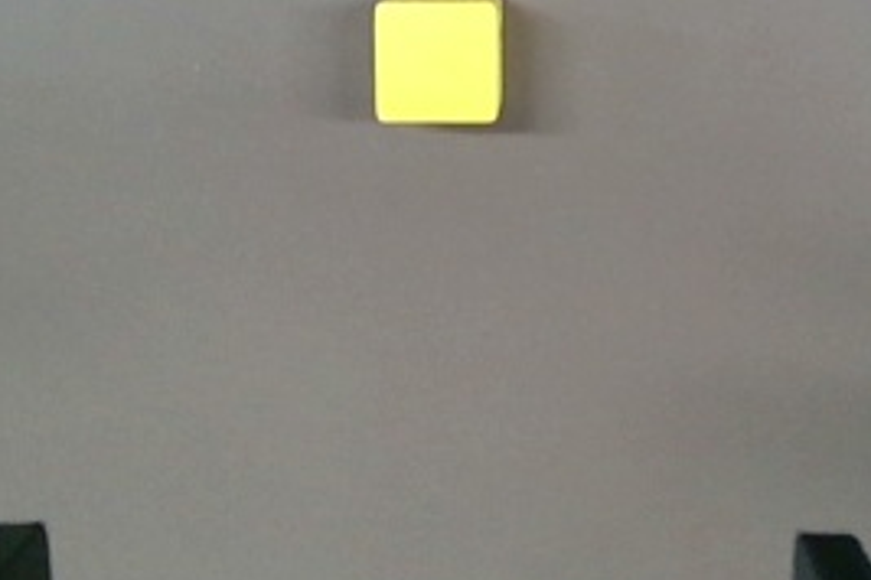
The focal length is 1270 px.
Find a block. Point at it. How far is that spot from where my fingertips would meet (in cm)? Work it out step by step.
Where the fingertips would meet: at (434, 565), depth ≈ 16.4 cm
Block: at (432, 37), depth ≈ 50.3 cm
Forward = object depth − fingertip depth = 50.3 − 16.4 = 33.9 cm
Right of the fingertips ≈ -2.3 cm
Down from the fingertips ≈ -8.7 cm
Distance = √(forward² + right² + down²) = √(33.9² + (-2.3)² + (-8.7)²) = 35.1 cm
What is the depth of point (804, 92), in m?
0.547
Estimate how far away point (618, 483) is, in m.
0.577
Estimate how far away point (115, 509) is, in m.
0.595
